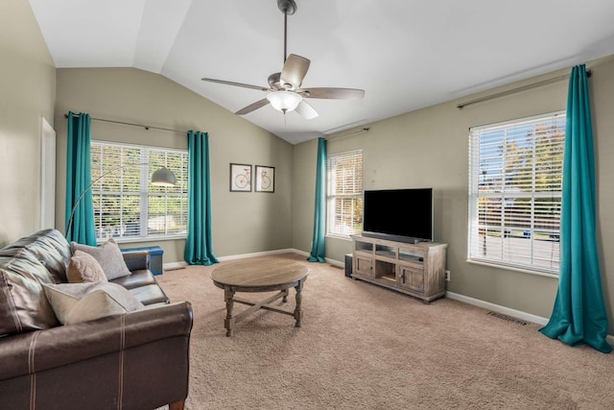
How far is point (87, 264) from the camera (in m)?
2.068
